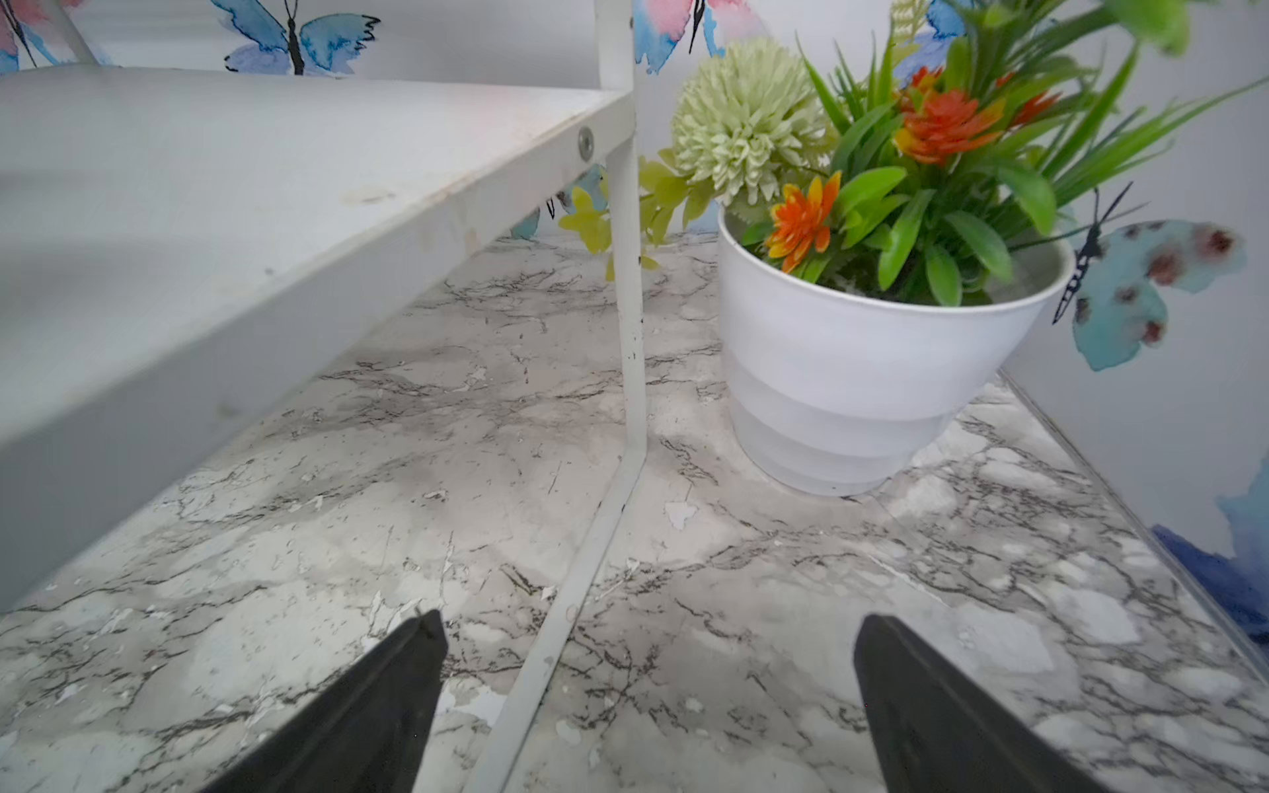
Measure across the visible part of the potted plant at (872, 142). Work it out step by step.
Physical size ≈ 13.6 cm
Edges: (759, 39), (1047, 304)
Size in pixels = √((1047 − 759)² + (304 − 39)²) = 391 px
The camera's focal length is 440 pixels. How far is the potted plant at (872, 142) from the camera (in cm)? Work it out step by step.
Distance = focal length × physical size ÷ size in pixels = 440 × 13.6 ÷ 391 = 15.3 cm
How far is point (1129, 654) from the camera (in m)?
0.17
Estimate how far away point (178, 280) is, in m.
0.06
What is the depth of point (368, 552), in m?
0.21
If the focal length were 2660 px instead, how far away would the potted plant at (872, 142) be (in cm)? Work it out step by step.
Distance = focal length × physical size ÷ size in pixels = 2660 × 13.6 ÷ 391 = 92.5 cm
